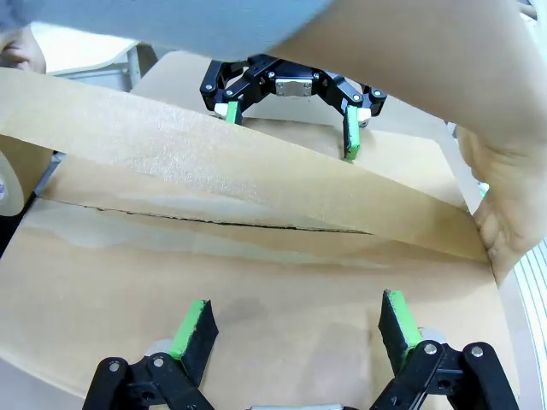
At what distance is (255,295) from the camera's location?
0.554 feet

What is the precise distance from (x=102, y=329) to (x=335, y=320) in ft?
0.426

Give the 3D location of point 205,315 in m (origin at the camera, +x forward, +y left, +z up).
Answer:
(0.127, 0.032, -0.041)

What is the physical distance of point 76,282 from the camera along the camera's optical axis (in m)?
0.161

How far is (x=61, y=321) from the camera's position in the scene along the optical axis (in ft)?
0.470

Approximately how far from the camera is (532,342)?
0.239 meters

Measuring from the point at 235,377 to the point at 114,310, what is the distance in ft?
0.264

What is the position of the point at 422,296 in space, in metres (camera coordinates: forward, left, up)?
(0.169, -0.086, -0.046)

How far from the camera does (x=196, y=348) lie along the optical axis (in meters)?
0.111

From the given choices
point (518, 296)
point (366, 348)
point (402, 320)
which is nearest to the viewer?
point (402, 320)

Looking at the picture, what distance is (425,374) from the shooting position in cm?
7.9

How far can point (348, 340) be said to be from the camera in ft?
0.498

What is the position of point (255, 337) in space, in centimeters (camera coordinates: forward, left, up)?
(15.1, 1.2, -6.1)

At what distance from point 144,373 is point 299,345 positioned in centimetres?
8.4

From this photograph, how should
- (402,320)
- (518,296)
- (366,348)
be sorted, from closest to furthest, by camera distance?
(402,320) < (366,348) < (518,296)

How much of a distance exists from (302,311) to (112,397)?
11.0 centimetres

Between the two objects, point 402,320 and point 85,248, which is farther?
point 85,248

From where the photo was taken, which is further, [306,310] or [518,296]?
[518,296]

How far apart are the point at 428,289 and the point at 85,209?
0.241 meters

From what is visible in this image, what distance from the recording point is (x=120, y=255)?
17.9 cm

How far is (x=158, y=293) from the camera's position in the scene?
166mm
